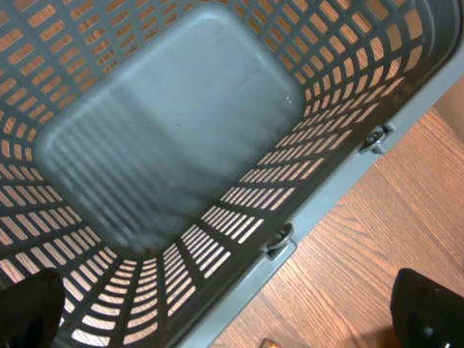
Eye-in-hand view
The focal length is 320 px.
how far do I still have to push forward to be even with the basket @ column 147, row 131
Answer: About 35.8 cm, forward only.
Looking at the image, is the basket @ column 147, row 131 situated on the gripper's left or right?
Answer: I'm going with left.
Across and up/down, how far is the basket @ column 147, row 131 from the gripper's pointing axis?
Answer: It's 10.7 cm left and 7.0 cm down.
